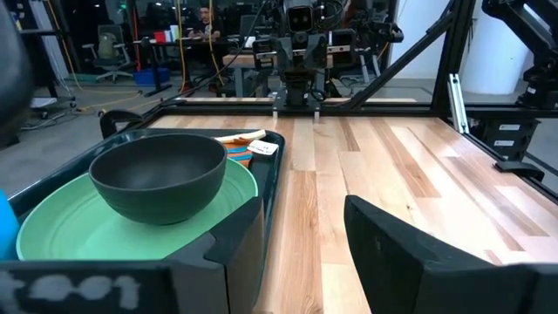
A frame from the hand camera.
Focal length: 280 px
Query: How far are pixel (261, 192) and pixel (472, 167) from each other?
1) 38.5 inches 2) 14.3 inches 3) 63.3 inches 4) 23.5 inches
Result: 2)
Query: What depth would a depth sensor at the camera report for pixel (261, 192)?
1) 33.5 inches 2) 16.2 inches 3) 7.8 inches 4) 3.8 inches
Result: 2)
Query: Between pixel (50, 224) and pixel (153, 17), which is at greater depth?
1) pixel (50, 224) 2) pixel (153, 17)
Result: 2)
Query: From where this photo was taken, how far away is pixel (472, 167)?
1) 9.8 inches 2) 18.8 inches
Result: 2)
